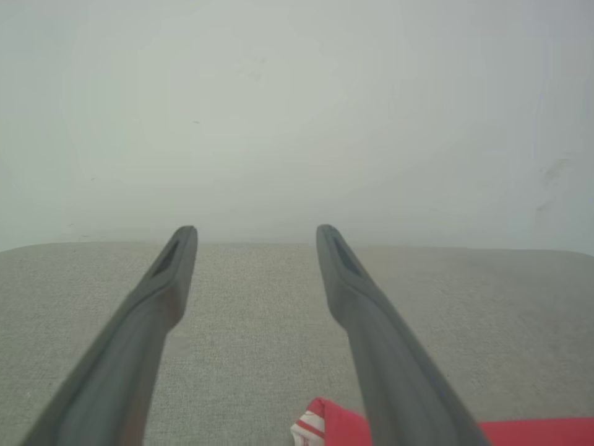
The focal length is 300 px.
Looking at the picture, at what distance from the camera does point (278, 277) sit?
1.310 feet

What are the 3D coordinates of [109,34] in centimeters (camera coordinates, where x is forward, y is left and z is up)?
(47.4, 32.0, 32.5)

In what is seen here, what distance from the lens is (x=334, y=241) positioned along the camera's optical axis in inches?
3.86

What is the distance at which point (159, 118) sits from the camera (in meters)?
0.548

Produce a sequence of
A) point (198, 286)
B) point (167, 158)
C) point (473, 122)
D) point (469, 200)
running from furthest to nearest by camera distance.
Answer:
point (469, 200)
point (473, 122)
point (167, 158)
point (198, 286)

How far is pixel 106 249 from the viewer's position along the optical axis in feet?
1.400

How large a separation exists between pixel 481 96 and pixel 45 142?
0.882 m

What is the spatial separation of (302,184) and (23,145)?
0.561m

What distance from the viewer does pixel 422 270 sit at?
1.520ft

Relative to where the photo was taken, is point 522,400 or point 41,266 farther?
point 41,266

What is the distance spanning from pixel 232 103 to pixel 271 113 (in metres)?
0.077

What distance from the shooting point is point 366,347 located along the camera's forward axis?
71 millimetres

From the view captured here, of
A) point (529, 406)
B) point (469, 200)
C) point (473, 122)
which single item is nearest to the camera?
point (529, 406)

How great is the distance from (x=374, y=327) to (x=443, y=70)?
0.684 meters

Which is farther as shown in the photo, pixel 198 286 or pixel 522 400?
pixel 198 286

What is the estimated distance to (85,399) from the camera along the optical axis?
0.051 metres

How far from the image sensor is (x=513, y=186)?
0.764 meters

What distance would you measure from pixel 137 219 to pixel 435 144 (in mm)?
667

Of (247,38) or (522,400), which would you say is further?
(247,38)

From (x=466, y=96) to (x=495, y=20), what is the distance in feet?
0.474

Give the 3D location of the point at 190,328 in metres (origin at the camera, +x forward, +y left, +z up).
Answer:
(0.296, 0.106, -0.105)

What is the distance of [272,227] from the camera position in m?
0.691

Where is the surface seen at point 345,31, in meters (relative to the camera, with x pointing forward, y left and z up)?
(0.544, -0.088, 0.348)
